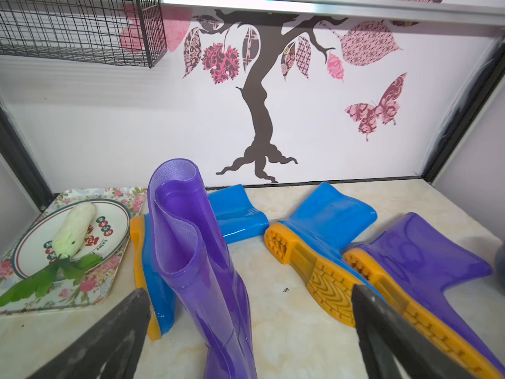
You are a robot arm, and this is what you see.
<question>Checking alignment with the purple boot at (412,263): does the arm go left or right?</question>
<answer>right</answer>
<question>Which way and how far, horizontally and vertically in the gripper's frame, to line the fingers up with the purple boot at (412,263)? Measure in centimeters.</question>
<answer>right 31.5; down 22.1</answer>
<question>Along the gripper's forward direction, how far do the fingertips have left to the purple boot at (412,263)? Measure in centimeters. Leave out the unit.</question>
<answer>23.0</answer>
